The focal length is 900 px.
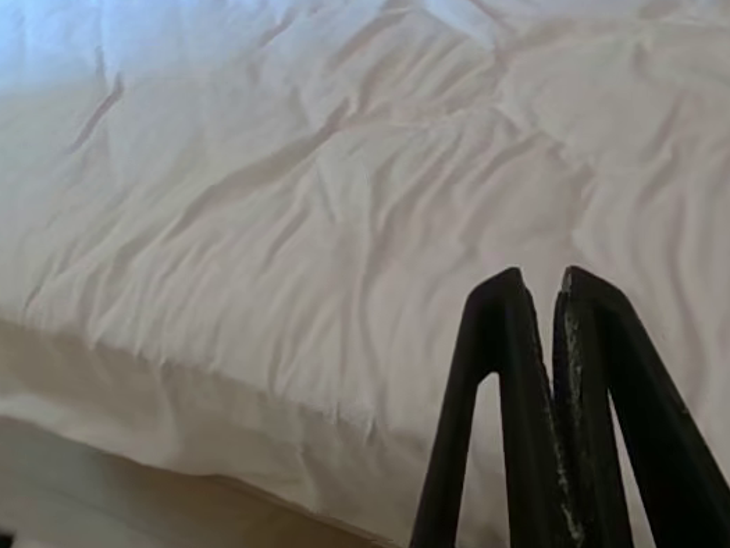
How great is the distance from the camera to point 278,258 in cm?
82.2

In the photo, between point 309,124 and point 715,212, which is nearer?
point 715,212

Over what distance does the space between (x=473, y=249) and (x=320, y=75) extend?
0.32 meters

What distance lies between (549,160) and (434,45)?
0.746ft

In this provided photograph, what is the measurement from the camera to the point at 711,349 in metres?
0.61

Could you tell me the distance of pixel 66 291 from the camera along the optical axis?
915 mm

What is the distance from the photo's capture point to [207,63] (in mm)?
1056

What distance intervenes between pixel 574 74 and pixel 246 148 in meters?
0.34

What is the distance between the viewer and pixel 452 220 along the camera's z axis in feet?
2.54

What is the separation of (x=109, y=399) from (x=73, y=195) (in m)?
0.22

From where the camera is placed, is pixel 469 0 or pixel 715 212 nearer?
pixel 715 212

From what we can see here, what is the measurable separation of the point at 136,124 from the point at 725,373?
27.42 inches

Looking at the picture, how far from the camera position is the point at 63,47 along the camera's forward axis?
1.18 metres

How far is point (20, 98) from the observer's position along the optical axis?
1.15 m

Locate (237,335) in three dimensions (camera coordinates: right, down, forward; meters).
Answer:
(-0.109, 0.055, 0.798)

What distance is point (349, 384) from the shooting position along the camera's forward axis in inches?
28.67

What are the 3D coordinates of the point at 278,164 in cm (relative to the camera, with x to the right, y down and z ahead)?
(-8.1, -10.6, 90.2)

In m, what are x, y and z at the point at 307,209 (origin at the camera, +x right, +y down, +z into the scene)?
(-0.050, -0.059, 0.847)

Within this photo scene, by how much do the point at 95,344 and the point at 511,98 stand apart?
459 millimetres

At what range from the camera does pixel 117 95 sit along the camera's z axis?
3.542 ft
